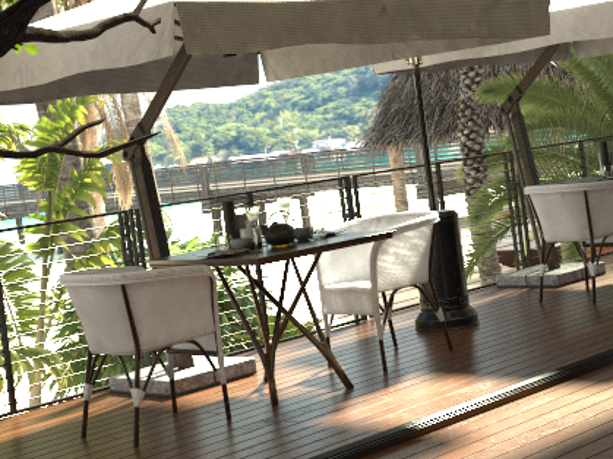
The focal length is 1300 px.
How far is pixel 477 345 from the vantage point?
7317mm

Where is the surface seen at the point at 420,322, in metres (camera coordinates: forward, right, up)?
(8.08, 0.71, -0.58)

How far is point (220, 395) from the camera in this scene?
690 cm

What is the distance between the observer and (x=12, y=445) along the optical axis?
6.38m

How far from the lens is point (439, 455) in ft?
16.6

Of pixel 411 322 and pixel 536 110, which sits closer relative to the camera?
pixel 411 322

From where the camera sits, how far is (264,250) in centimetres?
650

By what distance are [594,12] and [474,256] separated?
8365mm

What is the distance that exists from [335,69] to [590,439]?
139 inches

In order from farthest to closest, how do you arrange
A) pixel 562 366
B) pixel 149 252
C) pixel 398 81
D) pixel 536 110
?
1. pixel 398 81
2. pixel 536 110
3. pixel 149 252
4. pixel 562 366

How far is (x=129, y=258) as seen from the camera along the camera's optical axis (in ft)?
25.0

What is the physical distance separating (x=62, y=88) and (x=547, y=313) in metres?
3.25

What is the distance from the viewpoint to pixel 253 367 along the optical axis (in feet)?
24.2

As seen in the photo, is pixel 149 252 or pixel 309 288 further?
pixel 309 288

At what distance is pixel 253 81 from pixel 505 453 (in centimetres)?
402

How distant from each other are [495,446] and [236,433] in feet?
4.48

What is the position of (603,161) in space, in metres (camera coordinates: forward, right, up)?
(9.04, 2.10, 0.48)

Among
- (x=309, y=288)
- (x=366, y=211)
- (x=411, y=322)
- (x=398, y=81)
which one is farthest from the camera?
(x=366, y=211)

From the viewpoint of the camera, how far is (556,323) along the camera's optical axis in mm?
7688

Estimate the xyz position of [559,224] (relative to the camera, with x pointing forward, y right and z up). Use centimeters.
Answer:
(836, 165, 3)

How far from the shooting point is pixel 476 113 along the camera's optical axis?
637 inches

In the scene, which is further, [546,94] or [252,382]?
[546,94]

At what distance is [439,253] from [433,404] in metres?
2.14
